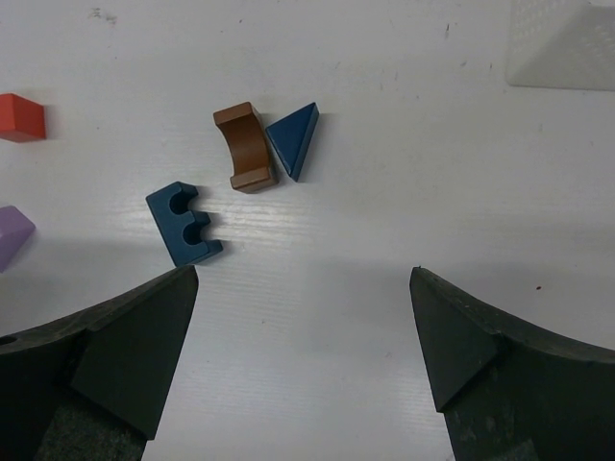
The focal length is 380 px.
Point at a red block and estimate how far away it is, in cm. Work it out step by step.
Location: (22, 115)
Opposite edges: (23, 98), (23, 141)
Apparent size = 141 - 98 = 43 px
Actual size: about 3.5 cm
Distance = focal length * actual size / apparent size = 380 * 3.5 / 43 = 30.9 cm
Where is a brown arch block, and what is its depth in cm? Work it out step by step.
Location: (237, 122)
Opposite edges: (233, 107), (256, 190)
Apparent size = sqrt((256 - 233)^2 + (190 - 107)^2) = 86 px
Actual size: about 6.2 cm
Distance = focal length * actual size / apparent size = 380 * 6.2 / 86 = 27.4 cm
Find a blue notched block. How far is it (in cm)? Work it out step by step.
Location: (180, 225)
Opposite edges: (166, 186), (201, 260)
Apparent size = sqrt((201 - 166)^2 + (260 - 186)^2) = 82 px
Actual size: about 6.1 cm
Distance = focal length * actual size / apparent size = 380 * 6.1 / 82 = 28.3 cm
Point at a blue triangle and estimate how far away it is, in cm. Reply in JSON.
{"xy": [291, 133], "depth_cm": 26.8}
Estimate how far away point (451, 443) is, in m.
0.105
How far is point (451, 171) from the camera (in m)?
0.285
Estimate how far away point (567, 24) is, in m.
0.200
